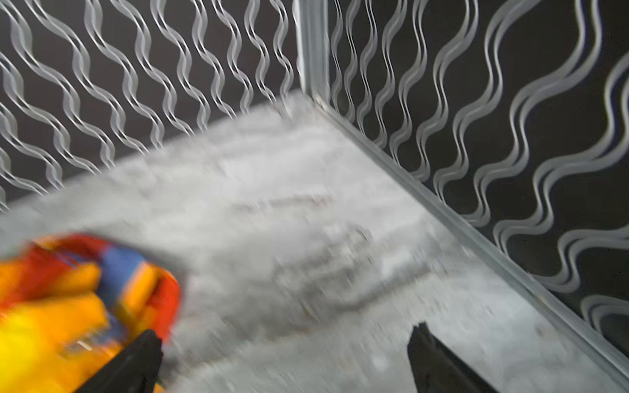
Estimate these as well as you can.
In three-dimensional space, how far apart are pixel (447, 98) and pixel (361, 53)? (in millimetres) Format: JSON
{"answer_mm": 148}
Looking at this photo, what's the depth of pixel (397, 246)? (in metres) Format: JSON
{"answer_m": 0.26}
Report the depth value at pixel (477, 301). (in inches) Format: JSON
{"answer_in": 9}
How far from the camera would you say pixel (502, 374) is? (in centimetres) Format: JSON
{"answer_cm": 19}
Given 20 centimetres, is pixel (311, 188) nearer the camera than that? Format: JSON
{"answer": false}
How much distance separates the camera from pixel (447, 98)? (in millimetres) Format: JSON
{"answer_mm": 271}
